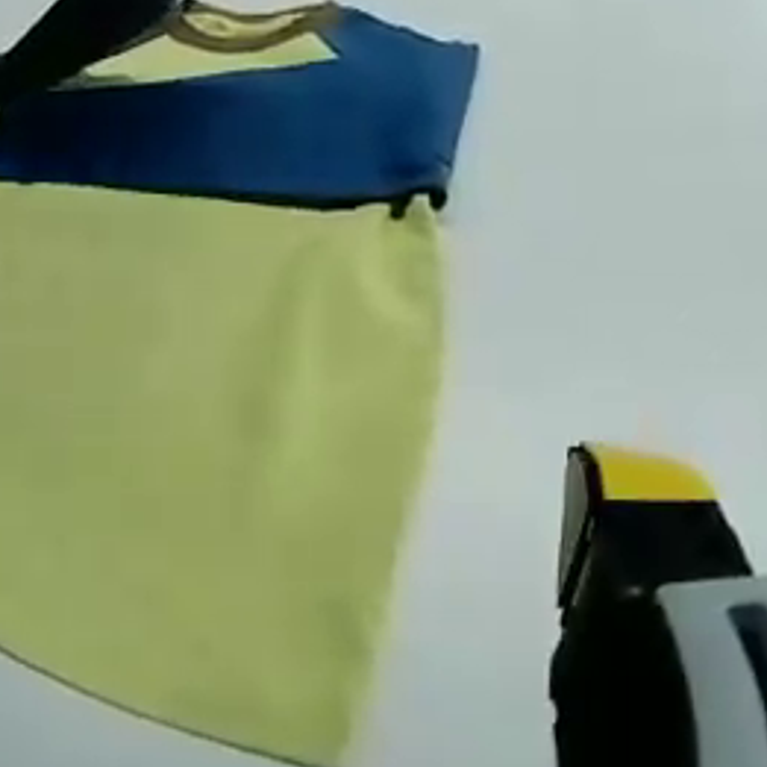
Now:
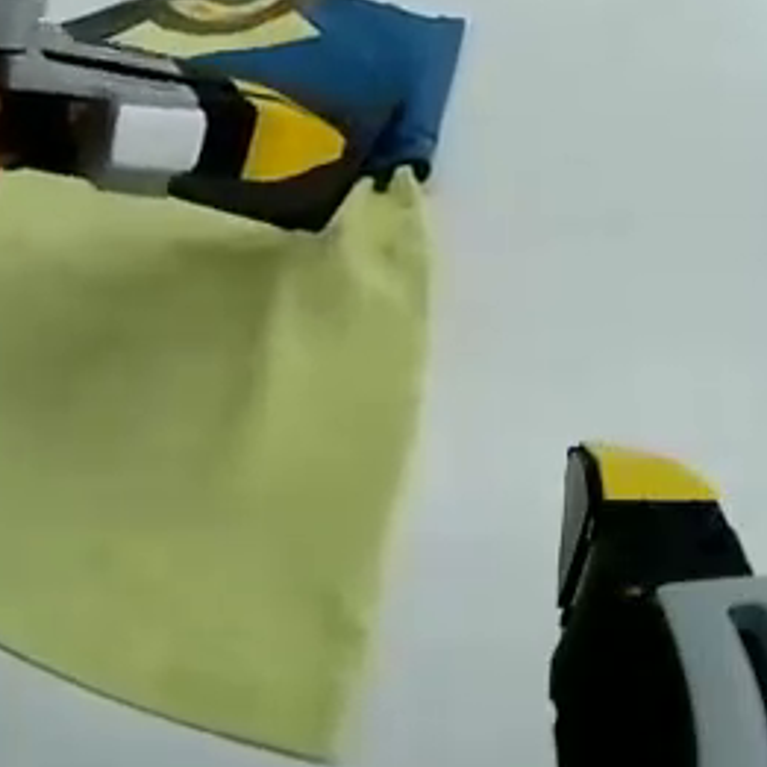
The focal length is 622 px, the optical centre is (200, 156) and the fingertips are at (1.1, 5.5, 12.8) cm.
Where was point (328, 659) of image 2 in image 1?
[335, 671]
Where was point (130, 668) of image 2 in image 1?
[134, 675]
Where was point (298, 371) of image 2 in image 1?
[310, 394]
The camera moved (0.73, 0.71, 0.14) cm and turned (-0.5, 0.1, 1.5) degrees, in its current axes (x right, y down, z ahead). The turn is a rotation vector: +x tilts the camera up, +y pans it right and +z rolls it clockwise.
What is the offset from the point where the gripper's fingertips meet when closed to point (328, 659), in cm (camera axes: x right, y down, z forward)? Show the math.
Same point in image 1: (335, 671)
Lens distortion: too large to triangulate
Depth by eye ≈ 13.6 cm
Right of the camera ≈ 3.8 cm
Down from the camera ≈ 14.8 cm
Offset = (right, down, depth) - fingertips = (3.8, 14.8, 13.6) - (1.1, 5.5, 12.8) = (2.7, 9.3, 0.8) cm
Is that point where the fingertips would close? no
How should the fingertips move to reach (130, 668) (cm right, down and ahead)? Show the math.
Same point in image 1: (134, 675)
Lens distortion: too large to triangulate
Depth by eye ≈ 14.5 cm
Right of the camera ≈ -2.2 cm
Down from the camera ≈ 16.1 cm
Offset = (right, down, depth) - fingertips = (-2.2, 16.1, 14.5) - (1.1, 5.5, 12.8) = (-3.3, 10.6, 1.7) cm
Is that point where the fingertips would close? no
